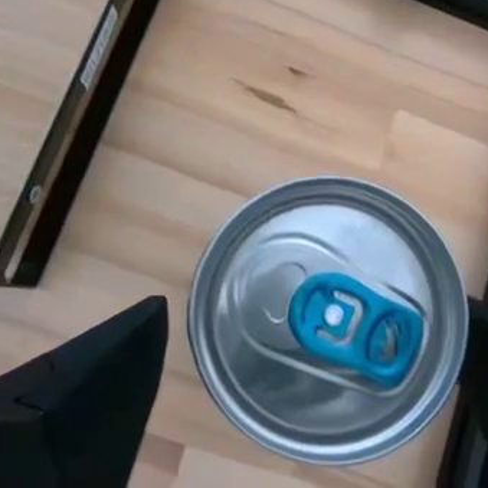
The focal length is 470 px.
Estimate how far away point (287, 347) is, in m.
0.087
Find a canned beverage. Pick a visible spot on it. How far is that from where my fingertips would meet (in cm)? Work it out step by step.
Where the fingertips would meet: pixel (311, 311), depth ≈ 10.9 cm
Canned beverage: pixel (330, 315), depth ≈ 8.7 cm
Ahead = object depth − fingertip depth = 8.7 − 10.9 = -2.2 cm
Right of the fingertips ≈ 0.1 cm
Down from the fingertips ≈ -0.3 cm
Straight-line distance = √(ahead² + right² + down²) = √((-2.2)² + 0.1² + (-0.3)²) = 2.2 cm
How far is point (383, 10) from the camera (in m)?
0.251
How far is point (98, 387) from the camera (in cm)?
7.1
